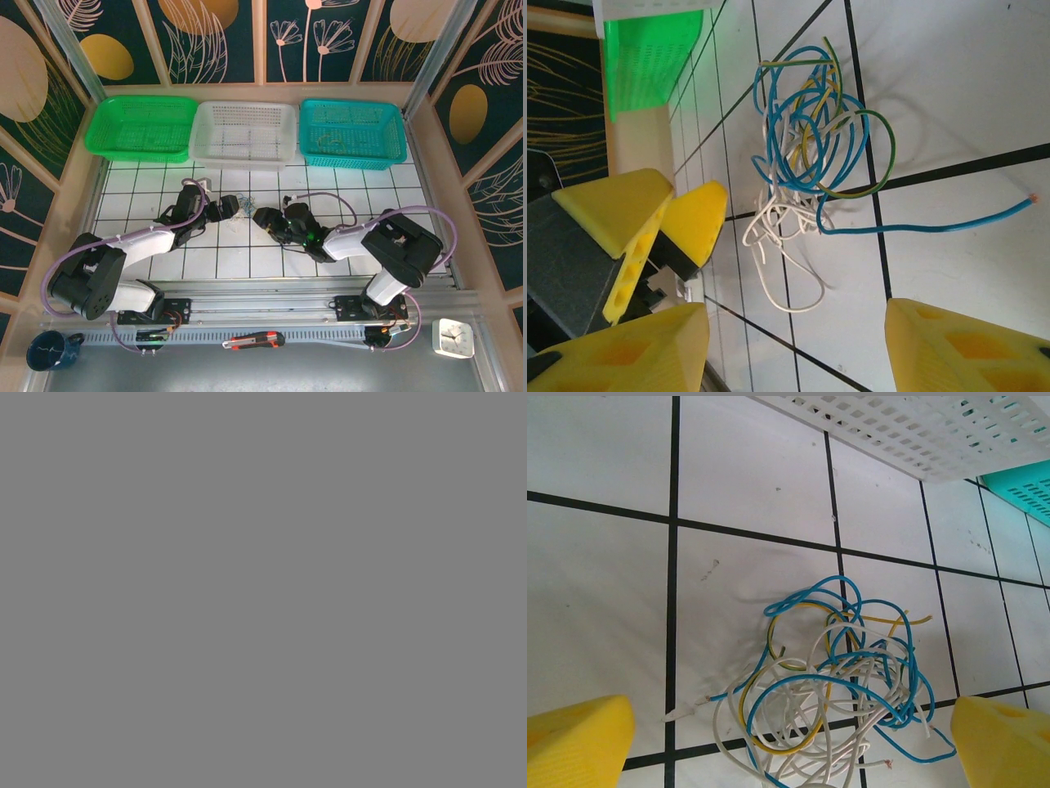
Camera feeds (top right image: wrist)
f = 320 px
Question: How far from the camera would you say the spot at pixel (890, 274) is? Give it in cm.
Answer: 14.2 cm

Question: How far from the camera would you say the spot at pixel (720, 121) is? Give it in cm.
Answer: 33.7 cm

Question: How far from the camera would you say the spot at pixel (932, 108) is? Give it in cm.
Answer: 11.8 cm

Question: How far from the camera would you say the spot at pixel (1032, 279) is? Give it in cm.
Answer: 9.3 cm

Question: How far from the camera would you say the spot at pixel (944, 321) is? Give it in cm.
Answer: 7.4 cm

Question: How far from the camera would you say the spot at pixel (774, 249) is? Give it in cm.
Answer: 24.4 cm

